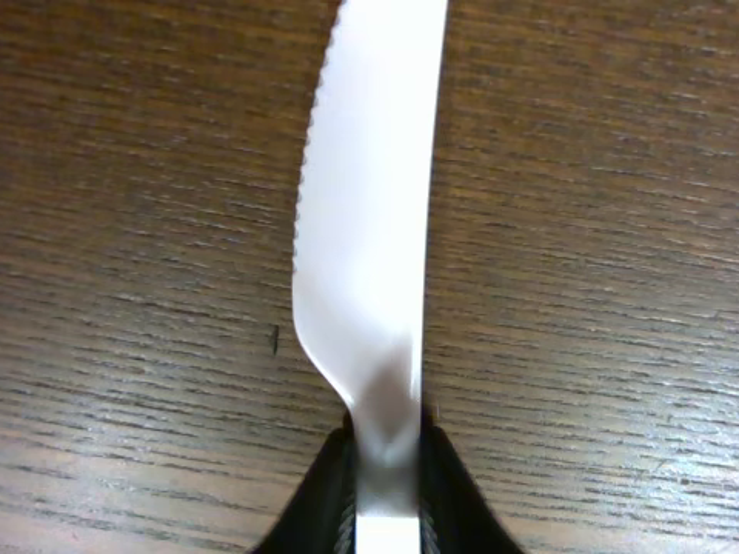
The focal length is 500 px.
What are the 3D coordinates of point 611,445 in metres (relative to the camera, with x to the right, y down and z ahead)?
(0.048, 0.033, 0.096)

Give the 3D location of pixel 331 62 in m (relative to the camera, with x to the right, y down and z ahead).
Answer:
(-0.006, -0.033, 0.078)

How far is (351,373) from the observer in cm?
9.2

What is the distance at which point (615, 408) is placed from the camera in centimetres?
9.4

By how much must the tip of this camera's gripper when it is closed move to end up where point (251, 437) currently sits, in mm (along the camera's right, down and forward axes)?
(-27, -1, 8)

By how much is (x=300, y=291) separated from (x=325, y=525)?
4.0 centimetres

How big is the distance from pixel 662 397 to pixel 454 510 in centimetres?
5.5

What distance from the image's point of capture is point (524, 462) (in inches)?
3.91

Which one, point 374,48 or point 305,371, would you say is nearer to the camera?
point 374,48

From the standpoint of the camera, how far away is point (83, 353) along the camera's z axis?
101 mm

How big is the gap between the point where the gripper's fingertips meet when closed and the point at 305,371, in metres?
0.022

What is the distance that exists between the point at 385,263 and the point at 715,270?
0.058 metres

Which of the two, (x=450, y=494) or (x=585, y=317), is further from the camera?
(x=585, y=317)

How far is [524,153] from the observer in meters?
0.083

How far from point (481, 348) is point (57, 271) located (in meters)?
0.081

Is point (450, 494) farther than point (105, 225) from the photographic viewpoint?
No

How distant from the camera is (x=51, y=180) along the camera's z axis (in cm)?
9.1

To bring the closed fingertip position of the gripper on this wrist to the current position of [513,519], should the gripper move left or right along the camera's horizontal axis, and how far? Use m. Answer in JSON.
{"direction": "right", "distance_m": 0.027}

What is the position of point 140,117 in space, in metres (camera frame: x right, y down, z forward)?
(-0.038, -0.027, 0.085)

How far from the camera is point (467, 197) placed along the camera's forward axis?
0.280ft

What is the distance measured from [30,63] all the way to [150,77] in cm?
2.0

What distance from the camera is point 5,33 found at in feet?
0.271

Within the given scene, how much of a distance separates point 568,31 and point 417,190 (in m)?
0.034

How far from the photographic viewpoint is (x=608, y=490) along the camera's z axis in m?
0.100
